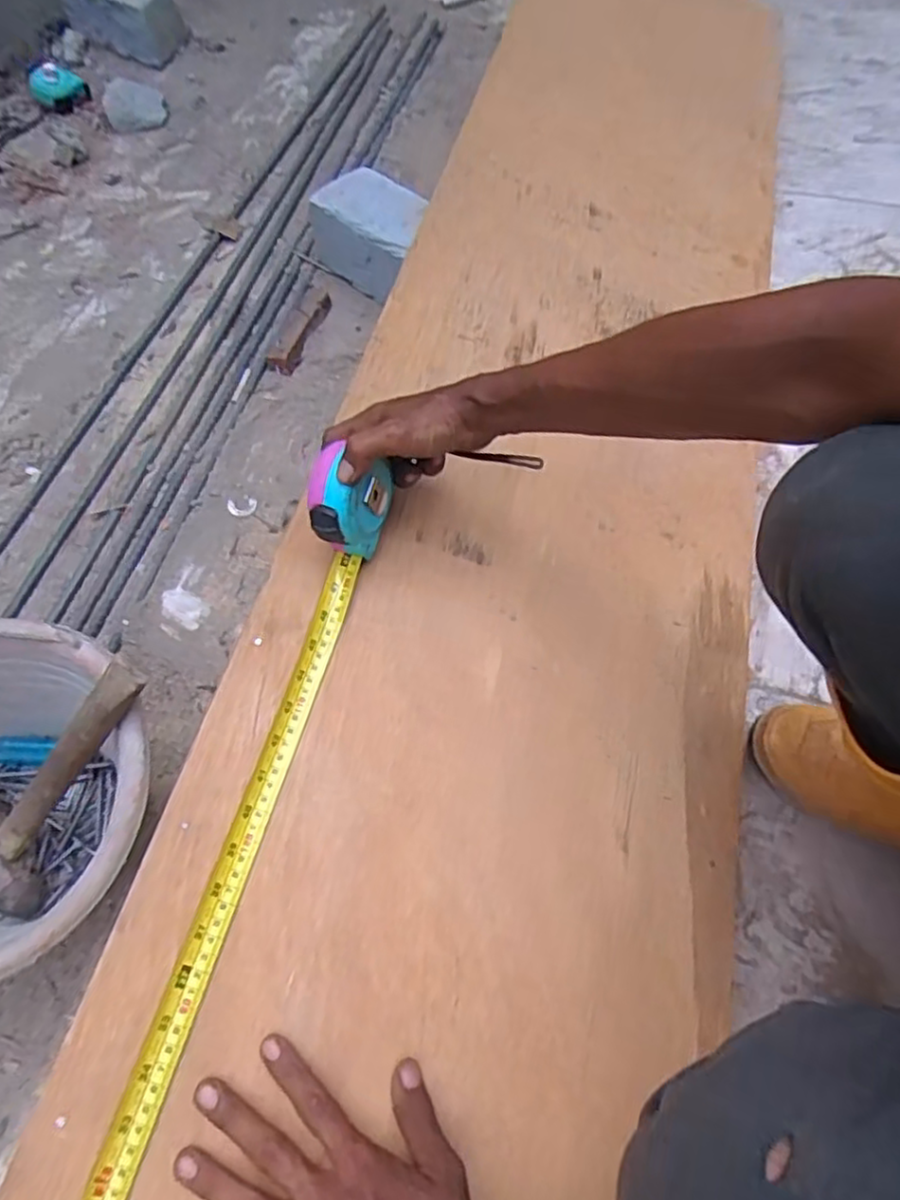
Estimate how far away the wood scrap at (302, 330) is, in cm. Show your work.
Edge pixels: (323, 288), (275, 371)
True size ≈ 12.4 cm
Size in pixels = √((323 - 275)² + (371 - 288)²) = 96 px
Focal length ≈ 700 px
Distance from the camera = focal length · true size / size in pixels = 700 · 12.4 / 96 = 90.4 cm
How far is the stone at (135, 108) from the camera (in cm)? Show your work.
Edge pixels: (101, 105), (167, 105)
True size ≈ 11.1 cm
Size in pixels = 167 - 101 = 66 px
Distance from the camera = focal length · true size / size in pixels = 700 · 11.1 / 66 = 117.7 cm
